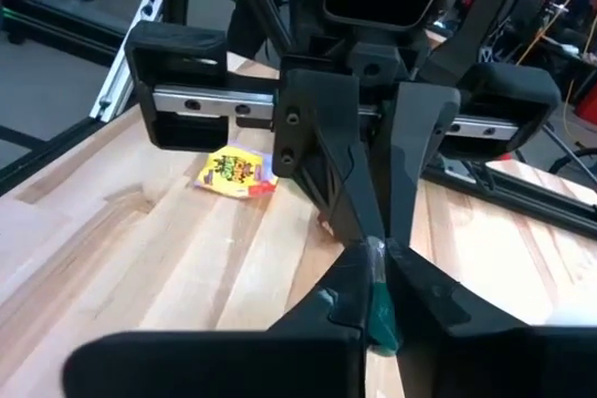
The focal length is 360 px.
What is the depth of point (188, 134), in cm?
17.0
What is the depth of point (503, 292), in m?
0.388
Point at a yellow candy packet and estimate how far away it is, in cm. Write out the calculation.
Location: (236, 175)
Opposite edges: (206, 163), (276, 183)
Span in pixels = √((276 - 206)² + (183 - 163)²) = 73 px
Physical span ≈ 7.5 cm
Distance = focal length × physical span / span in pixels = 360 × 7.5 / 73 = 37.0 cm
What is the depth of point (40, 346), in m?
0.208
